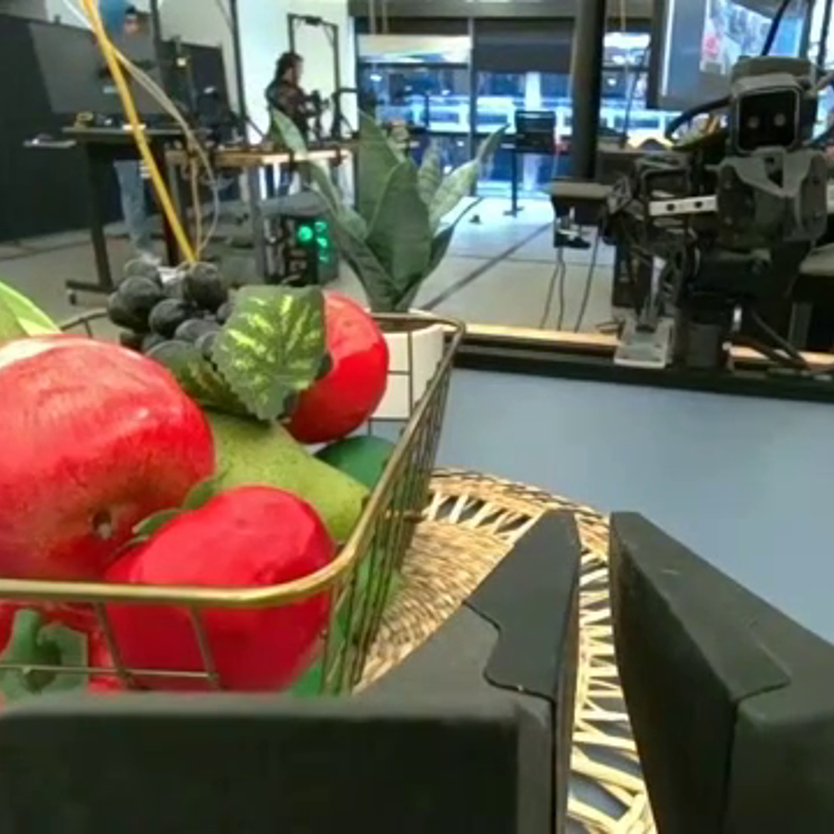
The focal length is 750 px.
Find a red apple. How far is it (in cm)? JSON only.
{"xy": [337, 406], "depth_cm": 38.3}
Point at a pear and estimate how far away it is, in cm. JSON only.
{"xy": [265, 459], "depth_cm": 29.2}
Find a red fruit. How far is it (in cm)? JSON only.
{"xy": [63, 432], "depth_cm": 21.1}
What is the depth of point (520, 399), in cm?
68.6
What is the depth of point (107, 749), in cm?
3.6
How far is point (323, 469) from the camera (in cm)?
31.9
